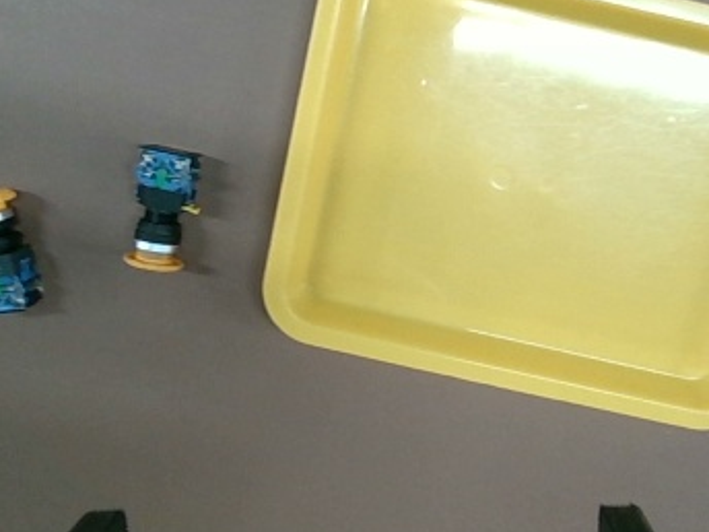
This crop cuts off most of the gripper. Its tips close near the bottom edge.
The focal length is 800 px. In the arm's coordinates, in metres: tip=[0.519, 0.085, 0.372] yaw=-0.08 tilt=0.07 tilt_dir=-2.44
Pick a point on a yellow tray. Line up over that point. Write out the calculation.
Yellow tray: pixel (557, 176)
Going straight down, the gripper lands at: (424, 225)
Gap right in the picture ≈ 0.088 m
Gap up in the picture ≈ 0.032 m
Picture right, in the arm's axes = (cos(yaw), sin(yaw)) = (cos(-0.08), sin(-0.08)) = (0.997, -0.080)
Picture up, in the arm's axes = (-sin(yaw), cos(yaw)) = (0.080, 0.997)
Move = gap right × picture right + gap up × picture up = 0.088 × (0.997, -0.080) + 0.032 × (0.080, 0.997) = (0.090, 0.025) m
Target = tip + move = (0.519, 0.085) + (0.090, 0.025) = (0.609, 0.110) m
Distance to move = √(0.090² + 0.025²) = 0.093 m
Lined up already (within 0.02 m)? 0.093 ≥ 0.02, so no
